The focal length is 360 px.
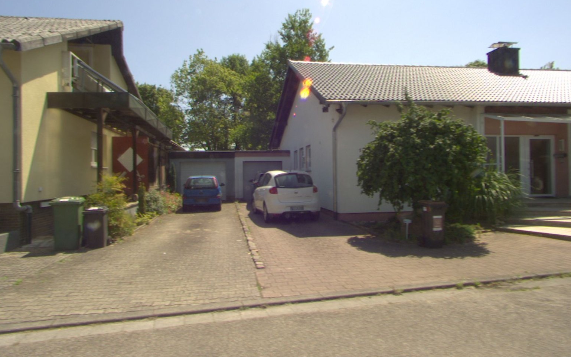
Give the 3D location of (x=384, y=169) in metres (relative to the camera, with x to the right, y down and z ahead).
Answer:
(2.22, -0.19, 8.24)

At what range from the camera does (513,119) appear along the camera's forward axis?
10844 millimetres

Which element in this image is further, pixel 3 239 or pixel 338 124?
pixel 338 124

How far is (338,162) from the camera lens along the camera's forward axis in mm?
11657

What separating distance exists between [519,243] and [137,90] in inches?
620

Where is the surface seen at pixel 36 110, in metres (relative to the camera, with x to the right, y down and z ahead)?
(-5.84, -1.54, 8.39)

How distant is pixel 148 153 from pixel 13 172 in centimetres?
674

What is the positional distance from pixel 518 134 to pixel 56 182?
14.3 metres

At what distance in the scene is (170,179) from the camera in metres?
19.3

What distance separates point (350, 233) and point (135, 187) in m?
7.89

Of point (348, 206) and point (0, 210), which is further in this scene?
point (348, 206)

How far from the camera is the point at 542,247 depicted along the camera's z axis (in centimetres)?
753

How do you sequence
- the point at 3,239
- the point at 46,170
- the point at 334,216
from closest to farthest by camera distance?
1. the point at 3,239
2. the point at 46,170
3. the point at 334,216

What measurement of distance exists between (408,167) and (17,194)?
8.35m

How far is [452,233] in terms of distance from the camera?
27.0 feet

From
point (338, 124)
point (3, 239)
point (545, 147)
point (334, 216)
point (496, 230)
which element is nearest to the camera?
point (3, 239)

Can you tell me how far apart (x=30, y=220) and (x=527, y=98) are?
14.9 meters

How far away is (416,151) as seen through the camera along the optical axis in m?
7.86

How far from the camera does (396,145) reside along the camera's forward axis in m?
8.11

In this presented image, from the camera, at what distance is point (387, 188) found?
27.7ft

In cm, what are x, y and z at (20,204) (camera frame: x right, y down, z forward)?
(-573, 53, 775)

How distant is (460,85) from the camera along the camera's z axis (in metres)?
13.8
